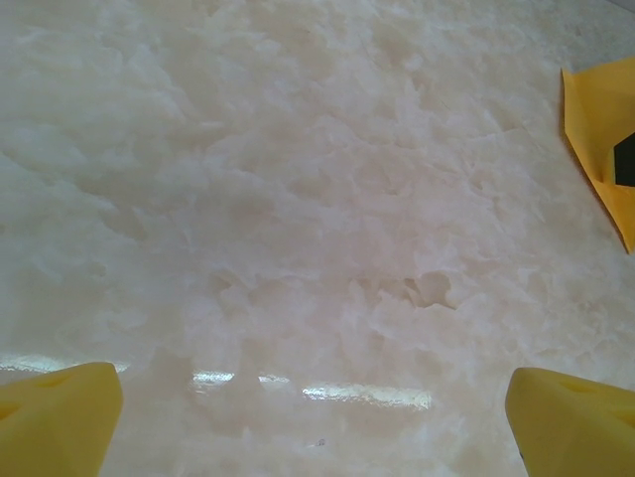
fingertip distance (the plane at [595, 128]): 44 cm
